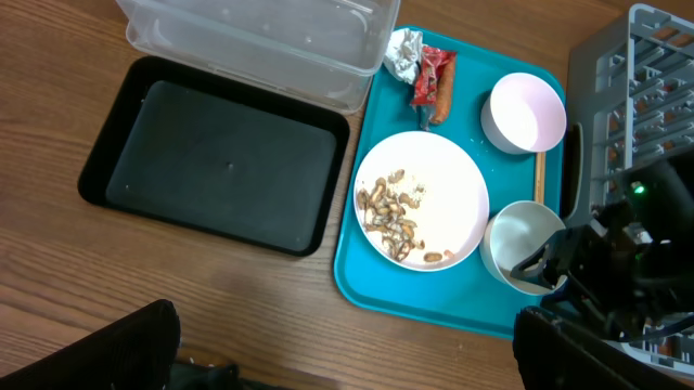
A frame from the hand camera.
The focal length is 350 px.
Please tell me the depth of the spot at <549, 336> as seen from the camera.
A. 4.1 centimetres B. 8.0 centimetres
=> B. 8.0 centimetres
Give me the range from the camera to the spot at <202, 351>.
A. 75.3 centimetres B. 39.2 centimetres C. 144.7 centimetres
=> B. 39.2 centimetres
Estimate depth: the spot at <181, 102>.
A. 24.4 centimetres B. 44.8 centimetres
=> B. 44.8 centimetres
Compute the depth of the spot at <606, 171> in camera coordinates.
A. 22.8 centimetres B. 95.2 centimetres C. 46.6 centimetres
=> C. 46.6 centimetres
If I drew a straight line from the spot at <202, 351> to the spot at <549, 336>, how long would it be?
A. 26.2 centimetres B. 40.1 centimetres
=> B. 40.1 centimetres
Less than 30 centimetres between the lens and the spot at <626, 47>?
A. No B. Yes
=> A. No
